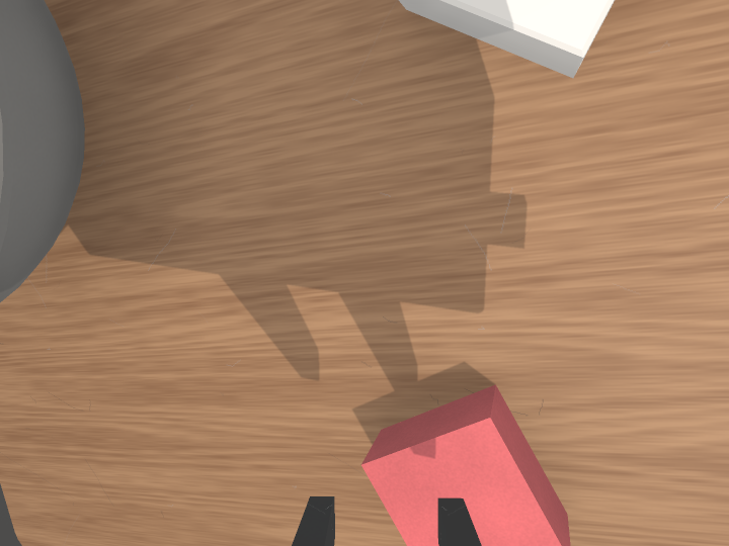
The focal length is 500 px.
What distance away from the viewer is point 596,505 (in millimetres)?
140

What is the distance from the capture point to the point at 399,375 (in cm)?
15.1

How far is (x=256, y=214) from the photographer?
6.08 inches

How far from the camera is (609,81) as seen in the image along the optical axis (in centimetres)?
11.8

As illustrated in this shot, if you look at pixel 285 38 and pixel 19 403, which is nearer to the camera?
pixel 285 38

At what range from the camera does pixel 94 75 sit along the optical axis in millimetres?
162

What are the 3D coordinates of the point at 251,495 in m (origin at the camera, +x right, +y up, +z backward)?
(-0.040, -0.079, -0.179)

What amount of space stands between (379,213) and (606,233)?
0.06 meters

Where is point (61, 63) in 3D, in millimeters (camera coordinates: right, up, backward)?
(-79, 55, -131)

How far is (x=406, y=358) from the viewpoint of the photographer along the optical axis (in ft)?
0.49

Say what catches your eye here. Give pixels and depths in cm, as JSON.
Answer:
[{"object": "block", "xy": [469, 467], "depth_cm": 12.8}]

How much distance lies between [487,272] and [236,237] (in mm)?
78

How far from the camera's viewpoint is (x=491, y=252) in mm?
135

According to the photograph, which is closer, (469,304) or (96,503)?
(469,304)

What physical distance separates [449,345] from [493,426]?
2.7 cm

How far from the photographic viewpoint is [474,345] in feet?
0.46

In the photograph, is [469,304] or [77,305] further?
[77,305]

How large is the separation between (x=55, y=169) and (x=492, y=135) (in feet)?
0.37
